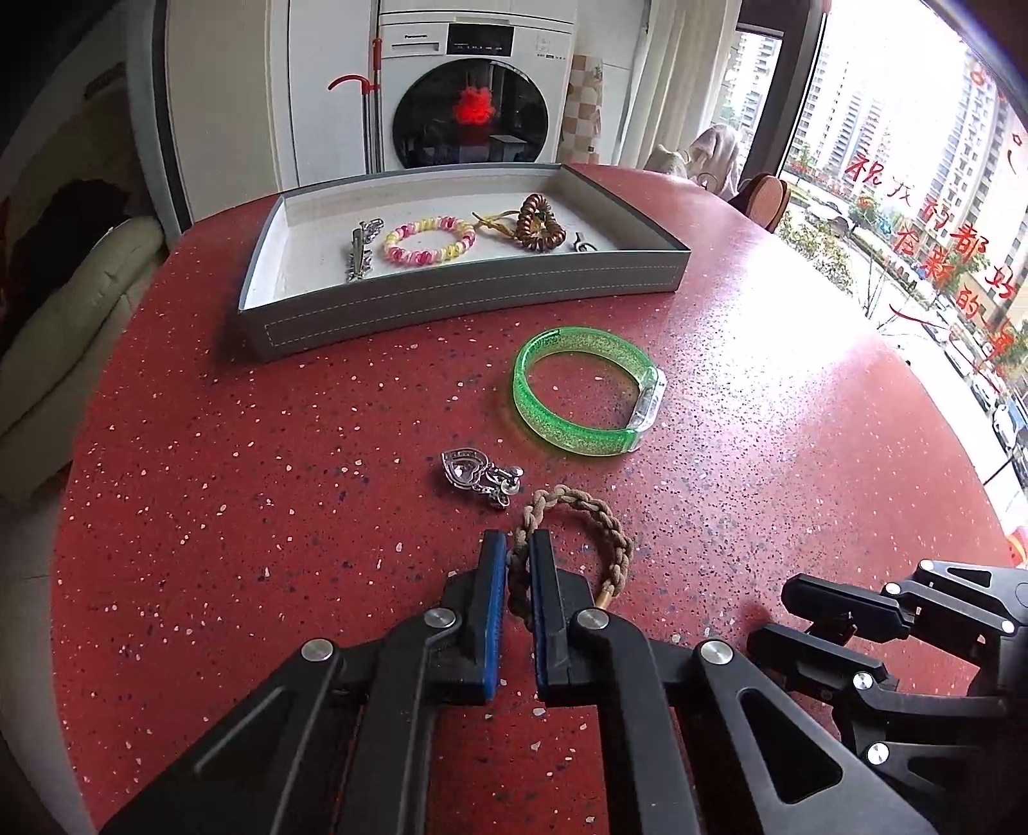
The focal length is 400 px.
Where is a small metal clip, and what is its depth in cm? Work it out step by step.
Pixel: (469, 467)
Edge pixels: (442, 460), (518, 492)
Size in the image = sqrt((518 - 442)^2 + (492 - 460)^2) = 82 px
True size ≈ 3.3 cm
Depth = focal length * true size / size in the image = 400 * 3.3 / 82 = 16.1 cm
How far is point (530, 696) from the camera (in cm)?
11.3
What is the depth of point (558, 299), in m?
0.239
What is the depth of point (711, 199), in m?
0.477
